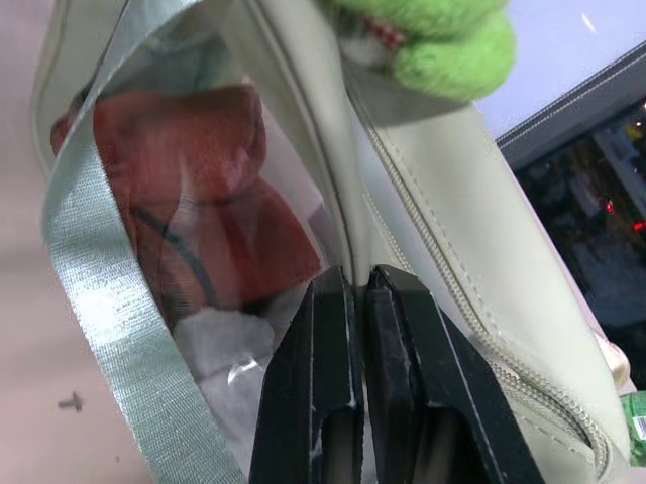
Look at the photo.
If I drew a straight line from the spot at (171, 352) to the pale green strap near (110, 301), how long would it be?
2.3 centimeters
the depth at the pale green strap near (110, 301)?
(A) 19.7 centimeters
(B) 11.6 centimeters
B
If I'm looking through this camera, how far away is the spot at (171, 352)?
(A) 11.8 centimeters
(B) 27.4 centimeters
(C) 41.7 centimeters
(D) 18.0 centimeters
A
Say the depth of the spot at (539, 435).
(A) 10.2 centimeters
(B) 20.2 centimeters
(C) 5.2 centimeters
A
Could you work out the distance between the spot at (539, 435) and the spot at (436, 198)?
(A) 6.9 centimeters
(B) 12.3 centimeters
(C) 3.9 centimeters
A
